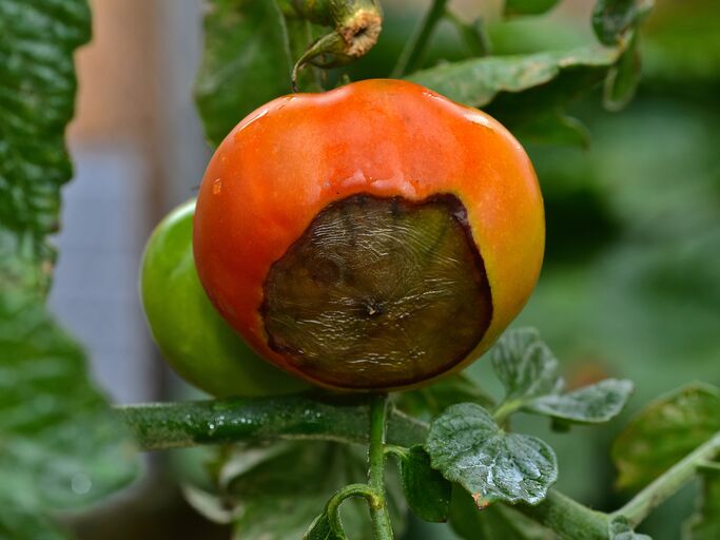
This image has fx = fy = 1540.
Looking at the picture, what's the actual width of the ripe red tomato at (370, 232), in inches? Answer: ~2.6 inches
Looking at the picture, what's the actual width of the tomato plant stem at (261, 422), in inches? Answer: ~0.3 inches
Looking at the picture, what's the actual width of the brown rot lesion, in inches? Answer: ~1.7 inches
Taking depth into account, what's the distance between the green leaf at (521, 78) and the ripe red tomato at (370, 232), in inches? Answer: ~3.0 inches
